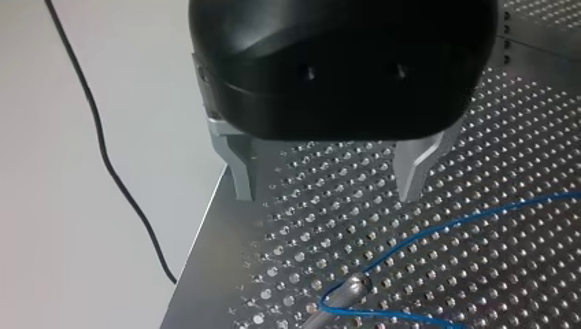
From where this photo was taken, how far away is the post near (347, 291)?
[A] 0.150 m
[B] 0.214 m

[B]

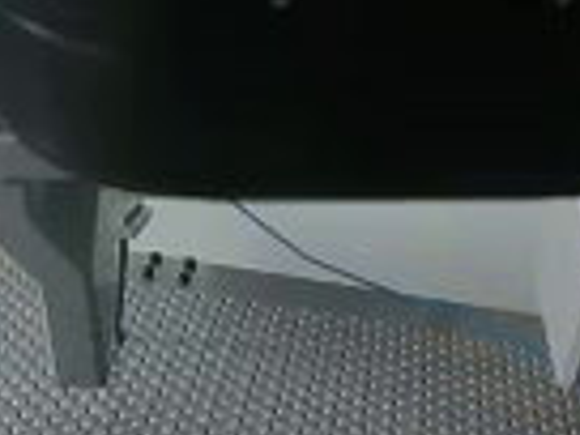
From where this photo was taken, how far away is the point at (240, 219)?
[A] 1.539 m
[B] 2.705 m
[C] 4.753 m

[A]

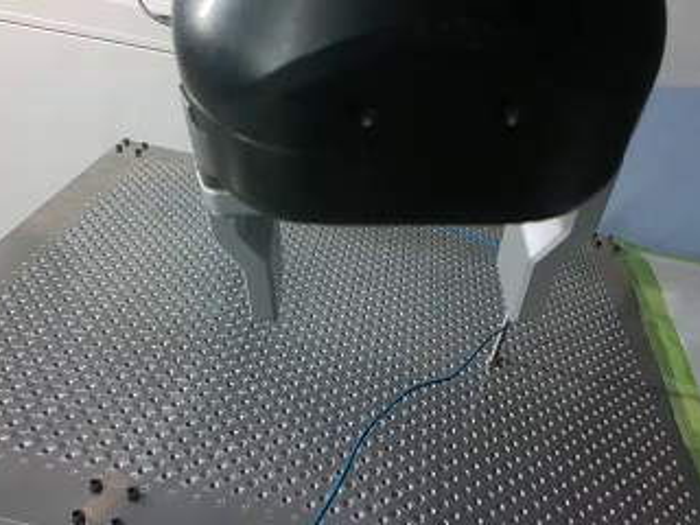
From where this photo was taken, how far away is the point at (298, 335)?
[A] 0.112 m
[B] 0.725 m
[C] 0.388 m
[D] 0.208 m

[B]

